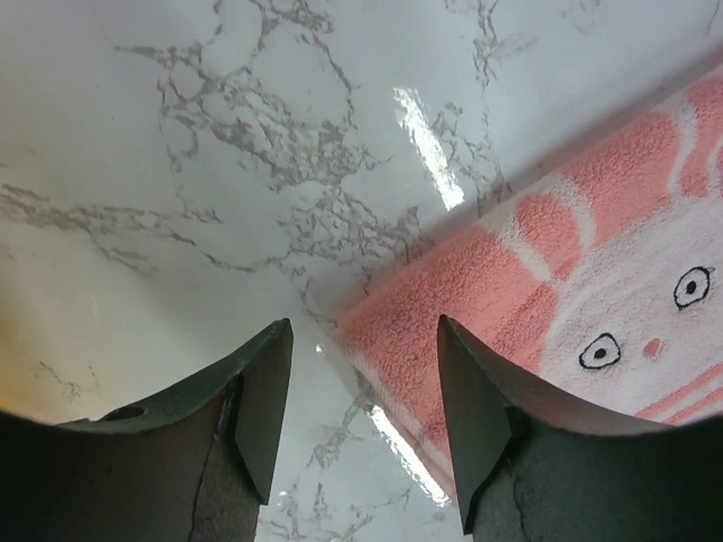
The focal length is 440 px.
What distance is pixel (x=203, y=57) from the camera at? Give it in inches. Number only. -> 5.0
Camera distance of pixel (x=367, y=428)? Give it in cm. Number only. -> 19.8
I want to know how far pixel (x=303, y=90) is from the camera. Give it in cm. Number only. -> 13.8
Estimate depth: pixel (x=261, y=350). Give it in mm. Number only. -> 110
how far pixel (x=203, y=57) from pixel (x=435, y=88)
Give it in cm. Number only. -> 7.3
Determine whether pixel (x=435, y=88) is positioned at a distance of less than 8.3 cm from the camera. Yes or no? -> No.
